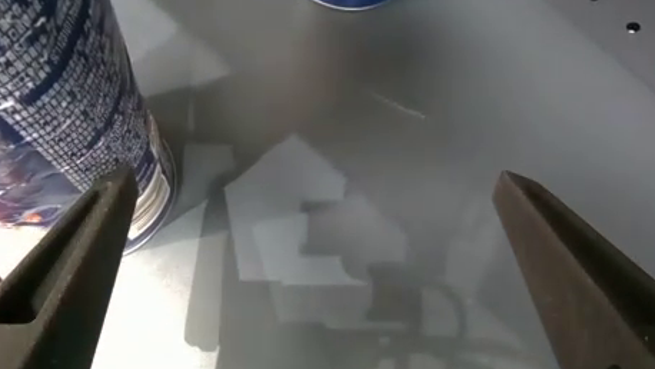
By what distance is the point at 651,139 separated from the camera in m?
0.280

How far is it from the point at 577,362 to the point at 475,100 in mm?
192

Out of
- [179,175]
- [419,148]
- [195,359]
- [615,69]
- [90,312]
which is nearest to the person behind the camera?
[90,312]

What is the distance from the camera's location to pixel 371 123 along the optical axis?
0.803ft

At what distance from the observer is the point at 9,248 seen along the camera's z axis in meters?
0.183

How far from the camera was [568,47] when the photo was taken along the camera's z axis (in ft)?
0.953

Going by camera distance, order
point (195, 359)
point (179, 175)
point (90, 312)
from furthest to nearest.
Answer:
point (179, 175) → point (195, 359) → point (90, 312)

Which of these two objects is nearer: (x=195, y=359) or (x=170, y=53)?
(x=195, y=359)

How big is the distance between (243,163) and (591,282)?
0.161 m

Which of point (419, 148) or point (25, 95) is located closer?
point (25, 95)

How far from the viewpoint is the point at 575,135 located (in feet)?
0.887

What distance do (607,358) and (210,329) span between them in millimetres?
149

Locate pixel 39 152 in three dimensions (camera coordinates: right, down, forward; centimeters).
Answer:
(-6.8, -0.8, 10.5)

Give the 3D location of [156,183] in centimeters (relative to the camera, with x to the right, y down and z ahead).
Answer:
(-6.5, 0.0, 17.4)

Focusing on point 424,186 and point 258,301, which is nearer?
point 258,301

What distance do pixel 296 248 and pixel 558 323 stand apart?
0.130 m

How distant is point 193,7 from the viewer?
0.244 meters

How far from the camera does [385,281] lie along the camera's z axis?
0.714 ft

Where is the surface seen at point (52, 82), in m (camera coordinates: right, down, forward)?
(-0.057, -0.021, 0.093)

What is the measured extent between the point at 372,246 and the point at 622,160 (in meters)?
0.154

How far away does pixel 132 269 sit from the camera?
19.3 cm

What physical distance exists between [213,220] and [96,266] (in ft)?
0.384

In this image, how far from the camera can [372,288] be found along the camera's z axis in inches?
8.47
